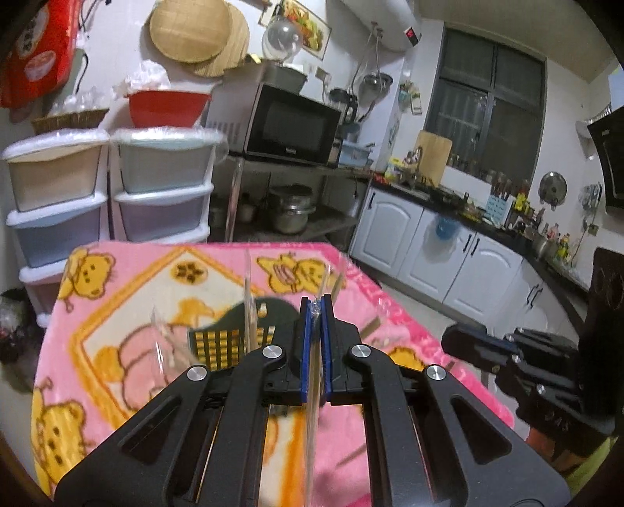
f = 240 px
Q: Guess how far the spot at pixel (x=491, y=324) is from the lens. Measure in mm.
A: 1384 millimeters.
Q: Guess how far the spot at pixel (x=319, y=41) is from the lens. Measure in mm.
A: 1122 millimeters.
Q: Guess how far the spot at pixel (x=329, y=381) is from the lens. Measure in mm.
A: 66 millimeters.
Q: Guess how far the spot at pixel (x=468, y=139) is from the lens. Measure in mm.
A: 1760 millimeters.
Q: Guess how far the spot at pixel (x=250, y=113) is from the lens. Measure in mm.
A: 704 millimeters.
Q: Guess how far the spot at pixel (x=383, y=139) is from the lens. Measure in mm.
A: 1836 millimeters.
